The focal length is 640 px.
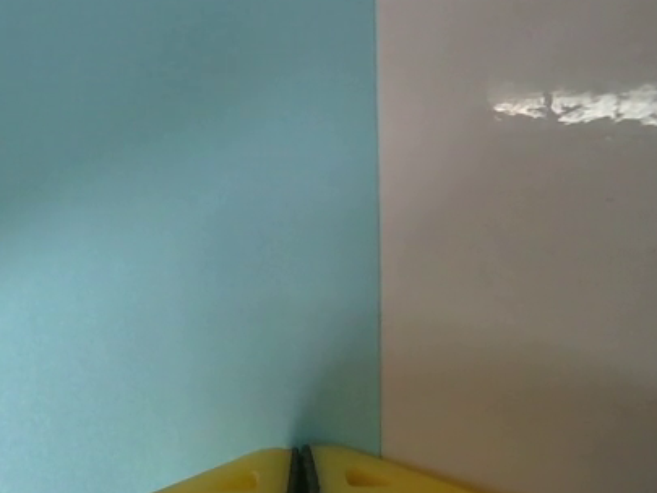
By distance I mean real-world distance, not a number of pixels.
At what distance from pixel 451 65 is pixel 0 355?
0.425 ft

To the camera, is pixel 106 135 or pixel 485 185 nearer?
pixel 485 185

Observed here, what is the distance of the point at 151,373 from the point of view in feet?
0.36

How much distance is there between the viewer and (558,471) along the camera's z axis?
70 millimetres

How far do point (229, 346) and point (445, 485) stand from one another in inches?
1.45

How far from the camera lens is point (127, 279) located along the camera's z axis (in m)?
0.11

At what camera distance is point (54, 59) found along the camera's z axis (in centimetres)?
10.4

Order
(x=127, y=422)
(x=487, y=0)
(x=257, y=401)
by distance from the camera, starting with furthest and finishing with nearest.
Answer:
(x=127, y=422), (x=257, y=401), (x=487, y=0)

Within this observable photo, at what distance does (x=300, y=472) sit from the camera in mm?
87

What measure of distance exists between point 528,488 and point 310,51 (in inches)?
2.17

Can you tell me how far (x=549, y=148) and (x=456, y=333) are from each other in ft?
0.08

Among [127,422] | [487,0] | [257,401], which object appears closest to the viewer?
[487,0]

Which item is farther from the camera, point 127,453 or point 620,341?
point 127,453

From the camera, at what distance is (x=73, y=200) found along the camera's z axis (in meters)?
0.11

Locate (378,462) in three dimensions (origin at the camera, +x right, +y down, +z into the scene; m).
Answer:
(0.006, 0.028, 0.082)

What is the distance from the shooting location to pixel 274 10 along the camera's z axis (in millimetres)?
75

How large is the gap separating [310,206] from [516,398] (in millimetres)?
32

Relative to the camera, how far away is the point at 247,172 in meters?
0.08

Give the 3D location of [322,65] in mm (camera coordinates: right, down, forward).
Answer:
(-1, -21, 73)

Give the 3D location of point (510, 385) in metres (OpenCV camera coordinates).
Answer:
(0.020, 0.015, 0.071)

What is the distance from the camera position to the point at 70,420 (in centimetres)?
13.4

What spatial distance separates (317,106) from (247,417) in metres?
0.05

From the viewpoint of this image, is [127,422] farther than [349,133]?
Yes
